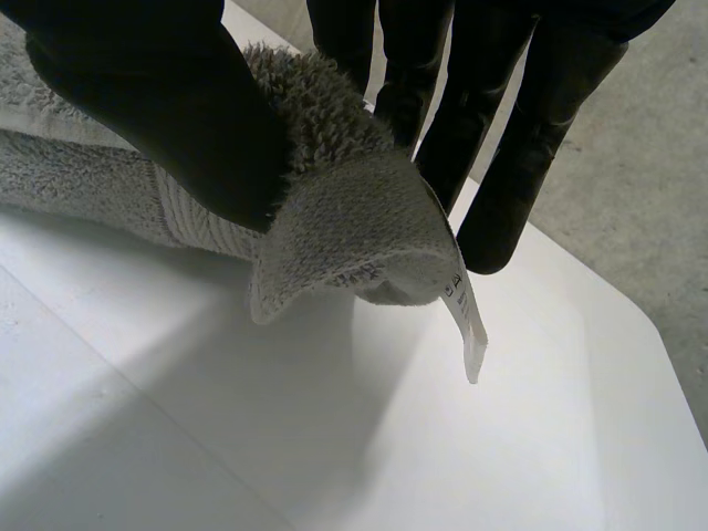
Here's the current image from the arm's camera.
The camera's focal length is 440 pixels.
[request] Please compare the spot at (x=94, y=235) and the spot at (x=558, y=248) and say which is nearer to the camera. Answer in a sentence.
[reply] It's the spot at (x=94, y=235).
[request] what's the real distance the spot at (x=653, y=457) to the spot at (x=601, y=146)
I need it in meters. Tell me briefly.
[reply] Straight line: 0.373 meters.
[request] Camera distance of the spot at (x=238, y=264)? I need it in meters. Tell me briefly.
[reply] Looks like 0.231 meters.
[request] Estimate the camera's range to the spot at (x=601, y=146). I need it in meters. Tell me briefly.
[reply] Estimated at 0.541 meters.
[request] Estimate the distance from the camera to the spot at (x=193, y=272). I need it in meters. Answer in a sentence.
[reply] It's roughly 0.211 meters from the lens.
